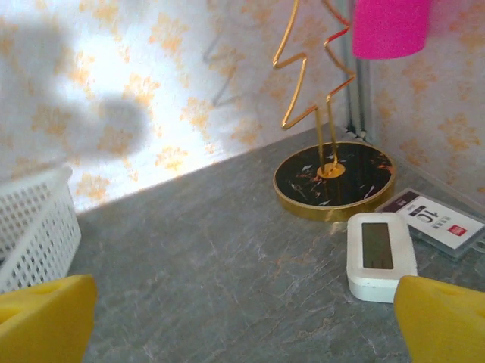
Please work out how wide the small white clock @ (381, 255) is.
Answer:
Something like 5.5 cm.
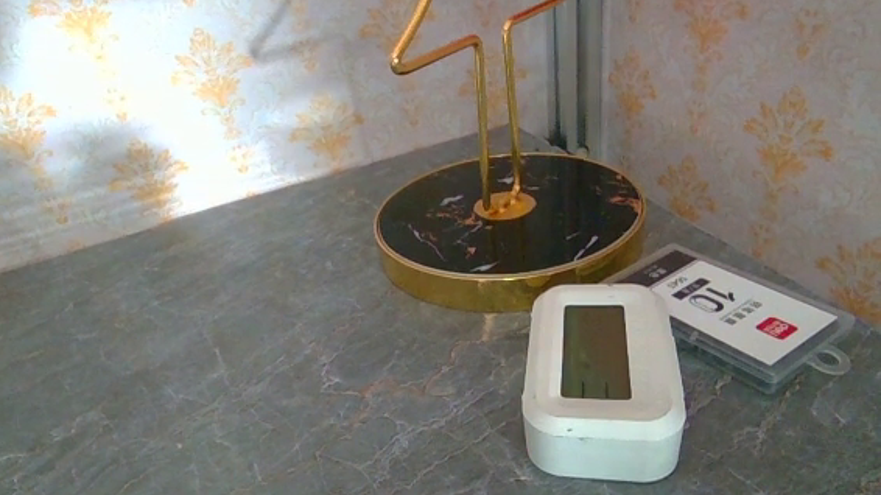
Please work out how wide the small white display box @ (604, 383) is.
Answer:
Something like 5.5 cm.
